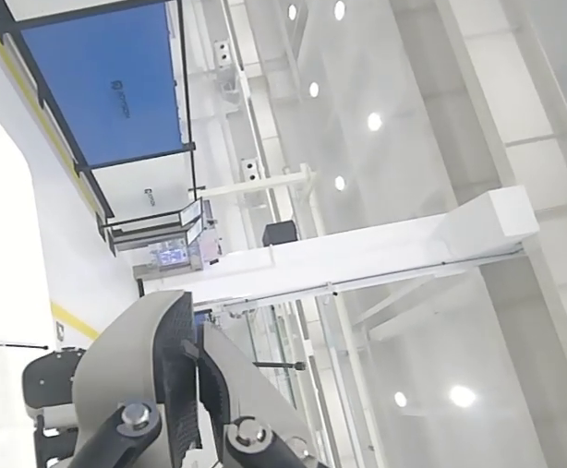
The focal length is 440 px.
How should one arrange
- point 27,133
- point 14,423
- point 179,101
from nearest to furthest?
point 14,423 → point 27,133 → point 179,101

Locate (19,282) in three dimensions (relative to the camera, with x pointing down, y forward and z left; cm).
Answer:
(5.8, 48.6, 34.4)

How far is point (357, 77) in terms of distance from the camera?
558.1cm

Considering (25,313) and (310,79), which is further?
(310,79)

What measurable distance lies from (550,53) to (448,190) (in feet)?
3.828

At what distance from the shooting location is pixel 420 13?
16.184ft

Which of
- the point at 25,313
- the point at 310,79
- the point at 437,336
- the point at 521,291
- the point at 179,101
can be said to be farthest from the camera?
the point at 310,79

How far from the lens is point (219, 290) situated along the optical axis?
4036 millimetres

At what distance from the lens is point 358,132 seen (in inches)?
219.98

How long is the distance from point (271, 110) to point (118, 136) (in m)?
3.795

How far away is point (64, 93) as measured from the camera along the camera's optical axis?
260.8cm

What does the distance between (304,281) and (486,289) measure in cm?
153.1

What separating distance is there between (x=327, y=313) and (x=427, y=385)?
1550 mm

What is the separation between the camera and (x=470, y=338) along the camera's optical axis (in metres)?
4.177

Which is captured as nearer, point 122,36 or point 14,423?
point 14,423

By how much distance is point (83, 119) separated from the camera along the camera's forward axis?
111.46 inches

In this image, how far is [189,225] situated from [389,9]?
3.009 meters

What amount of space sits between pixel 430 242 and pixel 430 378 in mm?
1579

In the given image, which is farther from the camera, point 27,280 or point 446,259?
point 446,259

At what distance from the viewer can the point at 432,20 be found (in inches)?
191.26

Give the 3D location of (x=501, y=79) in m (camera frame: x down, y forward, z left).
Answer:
(-1.140, 3.994, -1.636)

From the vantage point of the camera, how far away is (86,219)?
3.252 meters

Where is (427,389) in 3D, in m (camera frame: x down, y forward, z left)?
(1.686, 4.628, -1.526)
